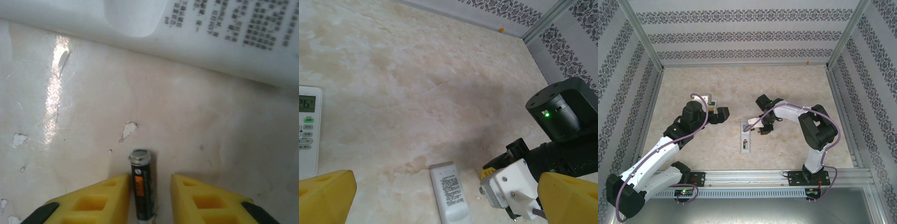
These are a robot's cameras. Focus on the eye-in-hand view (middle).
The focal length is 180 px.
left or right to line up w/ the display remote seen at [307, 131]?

left

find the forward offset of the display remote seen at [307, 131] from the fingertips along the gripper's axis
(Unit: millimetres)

135 millimetres

